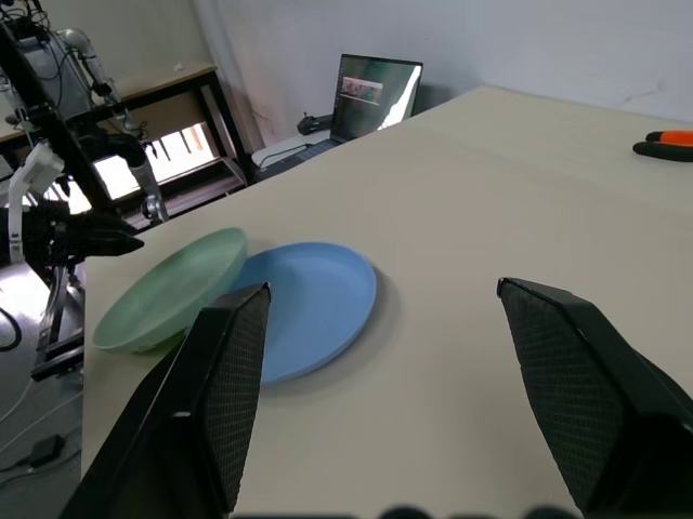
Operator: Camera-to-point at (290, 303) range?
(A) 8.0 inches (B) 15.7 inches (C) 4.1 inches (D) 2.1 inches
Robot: (B) 15.7 inches
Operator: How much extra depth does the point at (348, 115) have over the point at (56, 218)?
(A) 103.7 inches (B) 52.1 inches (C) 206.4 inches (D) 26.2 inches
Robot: (D) 26.2 inches
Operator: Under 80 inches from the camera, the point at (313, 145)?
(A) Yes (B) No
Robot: (A) Yes
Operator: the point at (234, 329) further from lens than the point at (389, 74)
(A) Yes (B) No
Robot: (B) No
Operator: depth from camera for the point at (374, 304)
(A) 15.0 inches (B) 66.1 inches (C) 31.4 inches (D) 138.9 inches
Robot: (A) 15.0 inches
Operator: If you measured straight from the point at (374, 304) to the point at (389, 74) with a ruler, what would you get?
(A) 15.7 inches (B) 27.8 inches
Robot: (B) 27.8 inches
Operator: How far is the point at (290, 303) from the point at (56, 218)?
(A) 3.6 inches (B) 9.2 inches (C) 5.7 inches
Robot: (B) 9.2 inches
